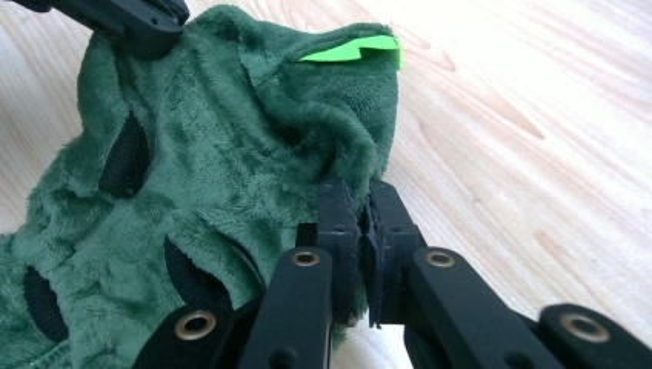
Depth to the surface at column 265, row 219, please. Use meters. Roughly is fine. It's roughly 0.11m from the lens.
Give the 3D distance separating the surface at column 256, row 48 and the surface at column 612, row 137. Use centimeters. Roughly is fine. Around 22cm, point to point.
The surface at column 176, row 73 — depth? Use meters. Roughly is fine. 0.13m or so.
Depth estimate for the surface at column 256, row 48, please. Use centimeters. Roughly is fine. The surface at column 256, row 48 sits about 14cm away.
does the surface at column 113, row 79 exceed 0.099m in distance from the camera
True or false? true
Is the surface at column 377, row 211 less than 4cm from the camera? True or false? false
